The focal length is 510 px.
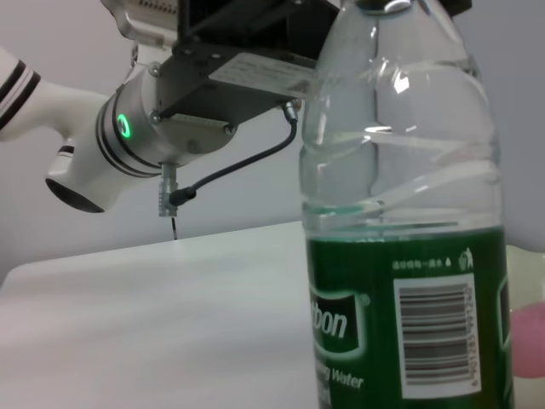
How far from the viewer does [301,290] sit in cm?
55.1

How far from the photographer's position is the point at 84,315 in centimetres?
52.7

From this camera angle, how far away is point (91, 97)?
1.217ft

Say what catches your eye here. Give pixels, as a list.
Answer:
- bottle (400, 256)

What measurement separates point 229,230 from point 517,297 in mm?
426

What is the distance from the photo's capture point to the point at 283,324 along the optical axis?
1.582 ft

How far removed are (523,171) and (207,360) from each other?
1.424 ft

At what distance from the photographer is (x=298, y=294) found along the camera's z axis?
1.778ft

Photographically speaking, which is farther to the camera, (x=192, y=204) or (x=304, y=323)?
(x=192, y=204)

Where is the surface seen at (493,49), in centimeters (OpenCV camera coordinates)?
(26.2, -19.0, 63.4)

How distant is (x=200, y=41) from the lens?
0.135m

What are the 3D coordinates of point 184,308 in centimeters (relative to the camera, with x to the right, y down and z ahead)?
(-9.6, 10.5, 52.7)

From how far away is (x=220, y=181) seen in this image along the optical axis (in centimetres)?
75.5

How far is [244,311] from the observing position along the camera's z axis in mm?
512

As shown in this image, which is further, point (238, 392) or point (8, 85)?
point (238, 392)

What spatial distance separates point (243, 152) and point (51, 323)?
352mm

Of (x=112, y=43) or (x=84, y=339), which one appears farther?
(x=112, y=43)

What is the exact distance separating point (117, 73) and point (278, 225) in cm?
31.0
